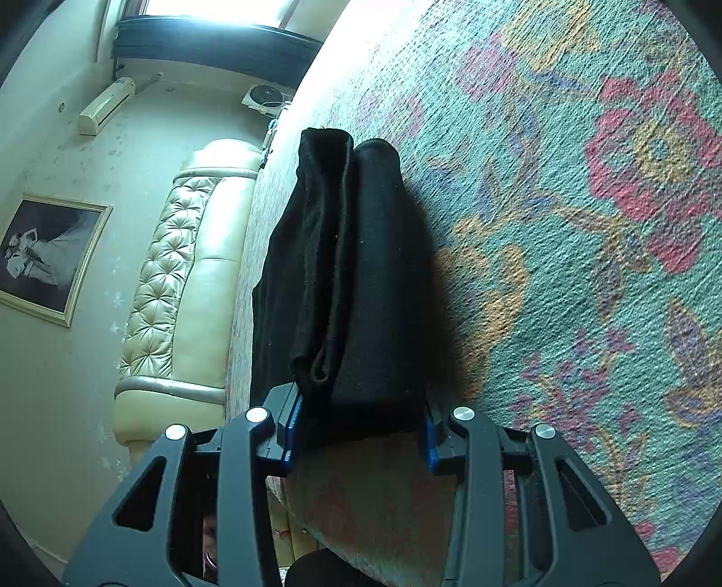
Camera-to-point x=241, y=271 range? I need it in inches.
48.7
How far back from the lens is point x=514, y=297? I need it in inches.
4.0
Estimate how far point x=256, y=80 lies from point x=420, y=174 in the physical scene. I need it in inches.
127.4
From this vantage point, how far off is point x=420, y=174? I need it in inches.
6.7
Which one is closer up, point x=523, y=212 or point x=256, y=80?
point x=523, y=212
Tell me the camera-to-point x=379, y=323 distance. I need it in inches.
3.8
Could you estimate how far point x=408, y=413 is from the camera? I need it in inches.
3.5
